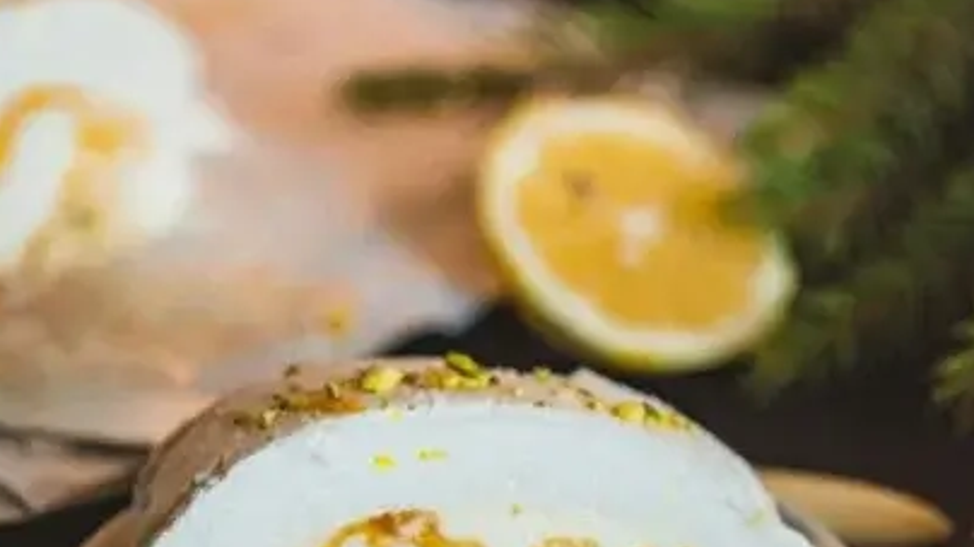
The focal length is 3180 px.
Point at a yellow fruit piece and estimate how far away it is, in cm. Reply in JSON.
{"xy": [628, 234], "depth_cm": 69.2}
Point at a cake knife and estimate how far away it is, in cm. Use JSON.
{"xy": [121, 418], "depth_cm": 63.4}
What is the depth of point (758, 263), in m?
0.684
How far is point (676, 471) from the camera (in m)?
0.534
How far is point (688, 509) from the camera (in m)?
0.535
